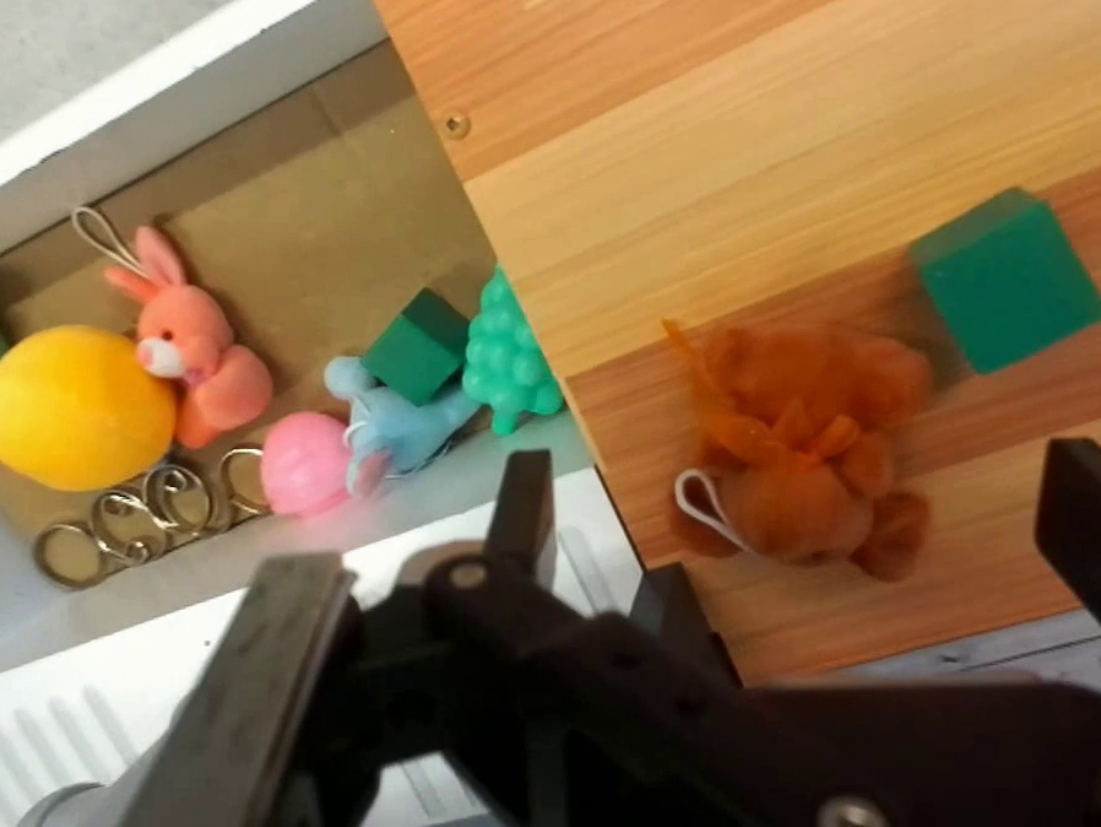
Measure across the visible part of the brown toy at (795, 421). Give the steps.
True span: about 5.5 cm
Endpoints: (787, 561), (801, 330)
Span in the image = sqrt((801 - 787)^2 + (561 - 330)^2) = 231 px
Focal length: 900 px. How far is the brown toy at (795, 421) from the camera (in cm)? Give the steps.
Depth = focal length * true span / span in the image = 900 * 5.5 / 231 = 21.4 cm
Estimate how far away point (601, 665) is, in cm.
8.9
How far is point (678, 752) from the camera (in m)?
0.08
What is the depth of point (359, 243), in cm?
34.6
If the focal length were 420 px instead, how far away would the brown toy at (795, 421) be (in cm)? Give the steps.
Depth = focal length * true span / span in the image = 420 * 5.5 / 231 = 10.0 cm
